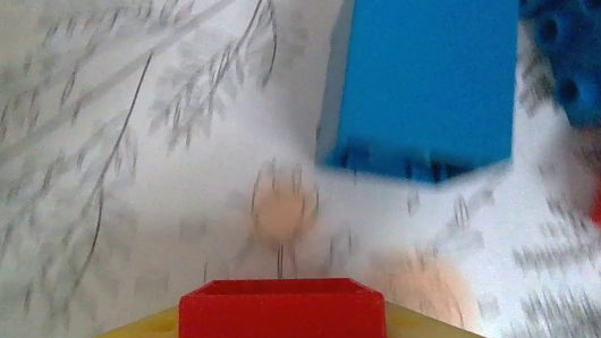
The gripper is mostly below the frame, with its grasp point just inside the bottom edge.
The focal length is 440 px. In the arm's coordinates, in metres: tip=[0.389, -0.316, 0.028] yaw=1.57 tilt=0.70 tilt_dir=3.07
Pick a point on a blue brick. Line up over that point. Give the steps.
Blue brick: pixel (420, 98)
Spot straight below the gripper: (284, 325)
Error right in the picture ~ 0.023 m
Error up in the picture ~ 0.041 m
Picture right, in the arm's axes = (cos(yaw), sin(yaw)) = (cos(1.57), sin(1.57)) = (0.001, 1.000)
Picture up, in the arm's axes = (-sin(yaw), cos(yaw)) = (-1.000, 0.001)
Move = error right * picture right + error up * picture up = 0.023 * (0.001, 1.000) + 0.041 * (-1.000, 0.001) = (-0.041, 0.023) m
Goal = tip + move = (0.389, -0.316) + (-0.041, 0.023) = (0.348, -0.293) m
Length of the move = sqrt((-0.041)**2 + 0.023**2) = 0.047 m
Lined up to begin with (within 0.02 m)? 0.047 >= 0.02, so no
